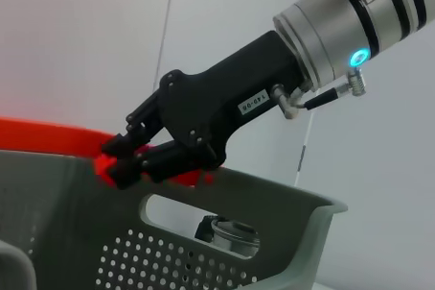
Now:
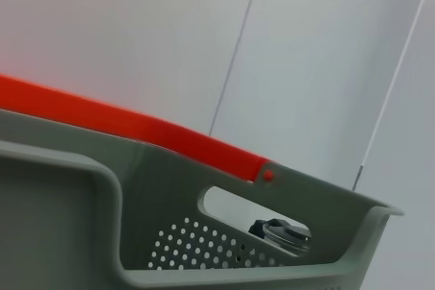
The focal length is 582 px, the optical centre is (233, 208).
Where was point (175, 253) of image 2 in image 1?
[123, 267]
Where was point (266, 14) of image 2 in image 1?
[190, 5]
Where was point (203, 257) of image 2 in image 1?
[152, 269]
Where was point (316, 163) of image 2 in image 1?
[259, 149]
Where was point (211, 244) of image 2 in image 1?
[158, 254]
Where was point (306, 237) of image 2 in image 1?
[256, 232]
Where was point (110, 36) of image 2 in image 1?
[25, 48]
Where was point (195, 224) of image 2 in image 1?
[140, 235]
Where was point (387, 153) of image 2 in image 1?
[328, 130]
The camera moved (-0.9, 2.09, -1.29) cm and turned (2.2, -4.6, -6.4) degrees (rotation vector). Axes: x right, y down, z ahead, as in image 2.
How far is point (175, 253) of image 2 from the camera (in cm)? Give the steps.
Same point in image 1: (123, 267)
Lens distortion: small
With the camera's turn undone = (123, 267) rotated by (-2.2, 4.6, 6.4) degrees = (163, 279)
Disparity in y = 279 - 253 = 26 px
Pixels from centre = 279 - 208 = 71 px
Depth = (focal length · move down - pixels from centre · move ahead) / disparity = (582 · 2.09 - 71 · (-1.29)) / 26 = (1216.38 - (-91.59)) / 26 = 1307.97 / 26 = 50.3 cm
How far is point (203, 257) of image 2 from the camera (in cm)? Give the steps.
Same point in image 1: (152, 269)
Lens distortion: small
With the camera's turn undone = (152, 269) rotated by (-2.2, 4.6, 6.4) degrees = (191, 284)
Disparity in y = 284 - 257 = 27 px
Pixels from centre = 284 - 208 = 76 px
Depth = (focal length · move down - pixels from centre · move ahead) / disparity = (582 · 2.09 - 76 · (-1.29)) / 27 = (1216.38 - (-98.04)) / 27 = 1314.42 / 27 = 48.7 cm
